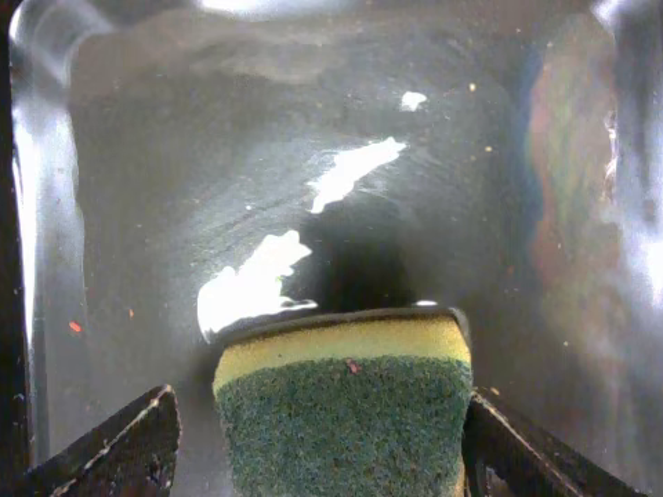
Prompt: Estimate how far from the lens the point at (415, 187) is.
Response: 5 inches

Prompt: What's the distance from my viewpoint to the point at (189, 387)?
Response: 5 inches

Prompt: How far does the camera sit from the point at (293, 412)?
Response: 4 inches

Prompt: what is distance between the point at (26, 370) and the point at (293, 412)
Response: 3 inches

Prompt: What distance separates the point at (120, 319) from the camera?
Response: 5 inches

Prompt: Looking at this photo, what's the depth of the point at (53, 205)?
Response: 5 inches

Prompt: camera to the point at (26, 370) distance pls
Response: 5 inches

Prompt: What is the Euclidean distance between the point at (189, 387) and the point at (415, 187)?
Response: 3 inches

